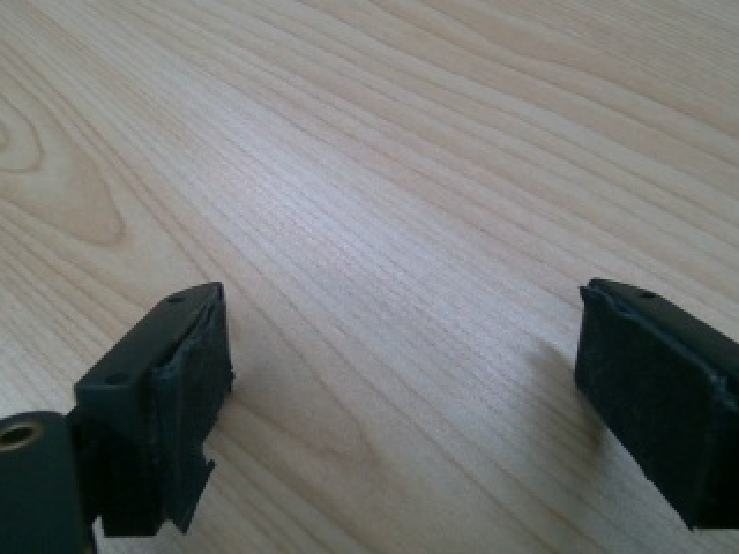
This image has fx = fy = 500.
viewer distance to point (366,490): 4in
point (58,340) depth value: 4in
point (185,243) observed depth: 5in
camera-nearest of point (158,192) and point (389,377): point (389,377)
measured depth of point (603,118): 6in
